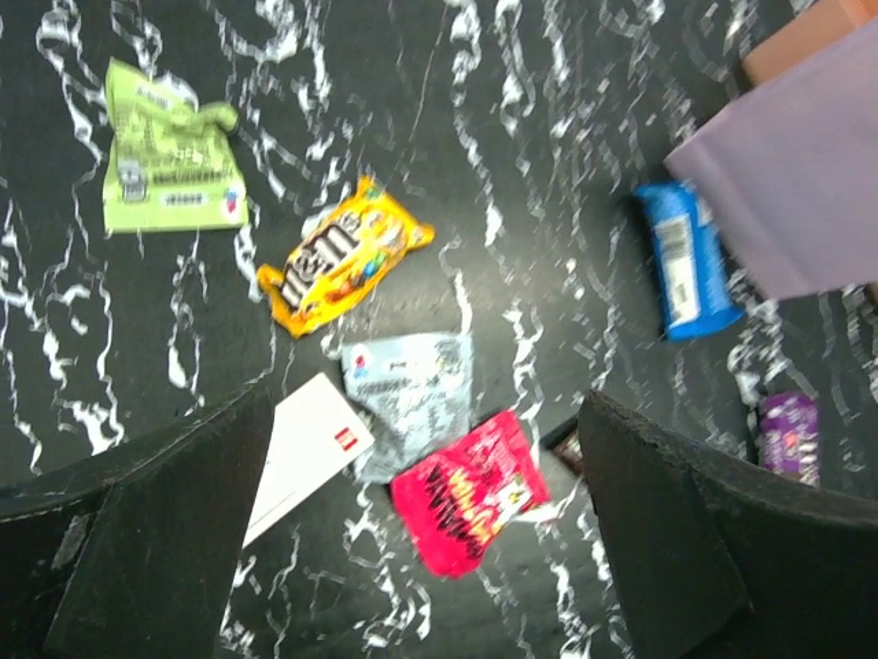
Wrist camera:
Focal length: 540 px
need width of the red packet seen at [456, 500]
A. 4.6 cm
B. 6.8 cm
B.
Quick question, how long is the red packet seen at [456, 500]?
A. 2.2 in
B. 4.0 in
B.
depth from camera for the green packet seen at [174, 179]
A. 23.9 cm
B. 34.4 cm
B.
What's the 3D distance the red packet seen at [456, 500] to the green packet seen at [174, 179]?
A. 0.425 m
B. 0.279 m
B.
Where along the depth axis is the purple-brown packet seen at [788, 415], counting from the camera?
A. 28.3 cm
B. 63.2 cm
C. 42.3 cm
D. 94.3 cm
C.
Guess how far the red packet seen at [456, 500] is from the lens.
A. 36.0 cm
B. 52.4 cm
A.
